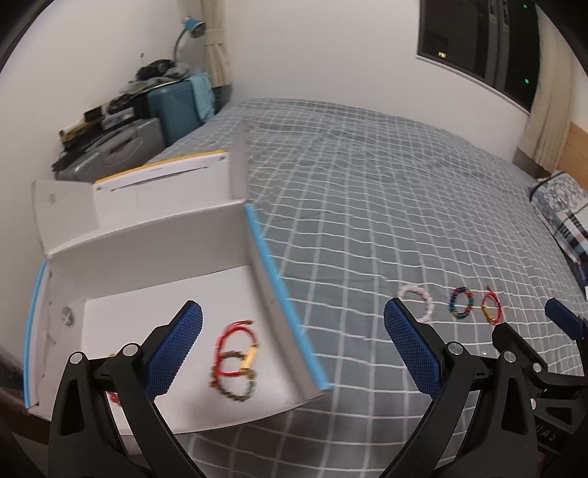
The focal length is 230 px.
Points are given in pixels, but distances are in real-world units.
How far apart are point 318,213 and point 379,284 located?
194mm

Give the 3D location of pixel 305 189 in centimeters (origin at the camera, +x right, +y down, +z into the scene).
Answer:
(3.3, -12.6, 53.4)

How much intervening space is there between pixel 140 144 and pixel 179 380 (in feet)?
2.644

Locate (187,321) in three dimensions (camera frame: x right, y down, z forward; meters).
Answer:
(-0.048, 0.036, 0.091)

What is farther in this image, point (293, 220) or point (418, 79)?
point (418, 79)

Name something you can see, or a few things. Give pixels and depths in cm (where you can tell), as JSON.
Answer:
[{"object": "open white cardboard box", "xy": [272, 291], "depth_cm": 20.3}, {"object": "red bead bracelet", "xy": [114, 397]}]

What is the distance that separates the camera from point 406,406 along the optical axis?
0.202 meters

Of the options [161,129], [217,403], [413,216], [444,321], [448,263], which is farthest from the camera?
[161,129]

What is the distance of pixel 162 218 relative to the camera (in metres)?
0.243

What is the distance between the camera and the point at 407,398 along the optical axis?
0.689ft

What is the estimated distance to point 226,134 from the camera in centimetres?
78.7

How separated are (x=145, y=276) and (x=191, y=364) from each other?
149 millimetres

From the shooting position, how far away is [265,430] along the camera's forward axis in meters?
0.185

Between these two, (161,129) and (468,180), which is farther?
(161,129)

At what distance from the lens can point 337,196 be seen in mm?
518

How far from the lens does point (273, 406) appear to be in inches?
8.21

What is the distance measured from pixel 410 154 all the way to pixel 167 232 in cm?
86.3

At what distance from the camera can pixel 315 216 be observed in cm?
45.0
